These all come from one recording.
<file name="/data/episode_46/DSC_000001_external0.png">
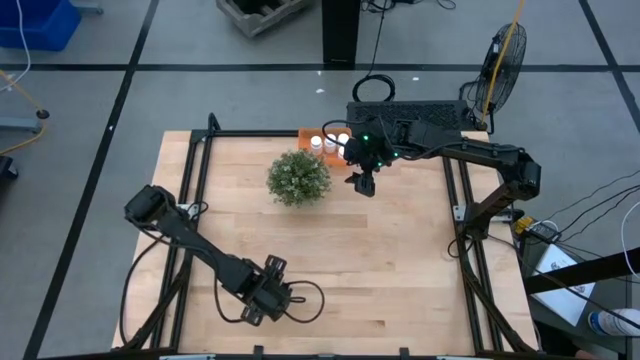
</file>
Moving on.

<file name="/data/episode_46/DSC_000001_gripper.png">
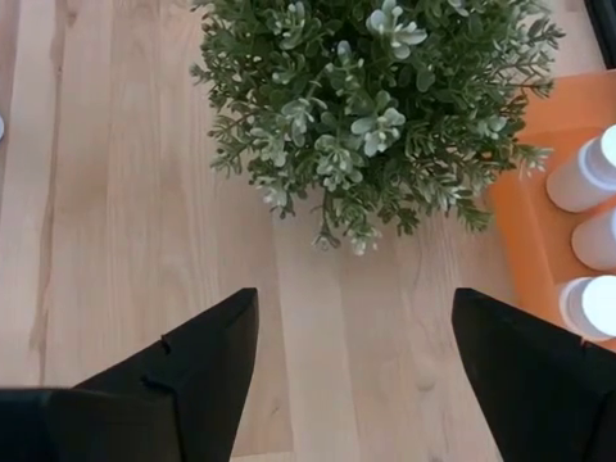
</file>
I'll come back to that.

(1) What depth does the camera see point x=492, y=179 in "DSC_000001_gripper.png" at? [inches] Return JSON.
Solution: {"answer_in": 8.1}
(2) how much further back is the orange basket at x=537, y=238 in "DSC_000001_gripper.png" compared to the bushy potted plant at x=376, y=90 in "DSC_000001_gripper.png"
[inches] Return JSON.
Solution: {"answer_in": 3.7}
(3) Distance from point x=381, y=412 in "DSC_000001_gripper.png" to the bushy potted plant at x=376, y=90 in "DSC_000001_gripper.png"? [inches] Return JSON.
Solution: {"answer_in": 9.0}
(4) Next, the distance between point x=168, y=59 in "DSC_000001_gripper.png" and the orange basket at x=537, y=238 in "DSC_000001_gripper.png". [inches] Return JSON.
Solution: {"answer_in": 13.6}
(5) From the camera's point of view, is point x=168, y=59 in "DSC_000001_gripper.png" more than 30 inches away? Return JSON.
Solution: {"answer": false}
